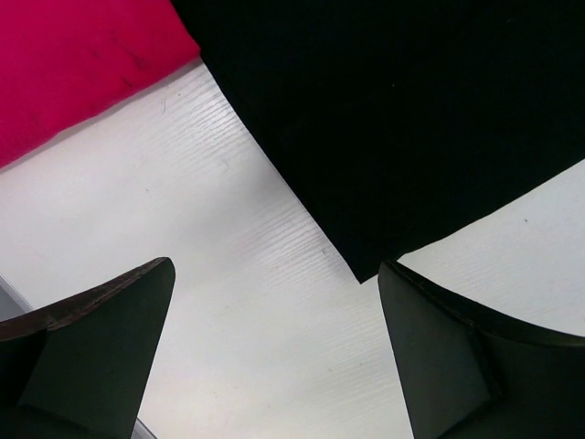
Q: the depth at the pink-red shirt at (73, 64) (cm)? Tell me briefly.
A: About 18.8 centimetres.
Q: Depth reading at pixel (302, 121) (cm)? Tell me briefly.
A: Roughly 21.5 centimetres.
Q: Let me know the depth of pixel (518, 98). Answer in cm. Answer in a sentence.
A: Its depth is about 20.1 centimetres.
Q: How far away does pixel (33, 262) sit from the point where this was shot (cm)? Tell me briefly.
A: Depth: 26.6 centimetres.
Q: Depth to pixel (193, 193), please. Answer in cm. Answer in a sentence.
A: Its depth is about 24.0 centimetres.
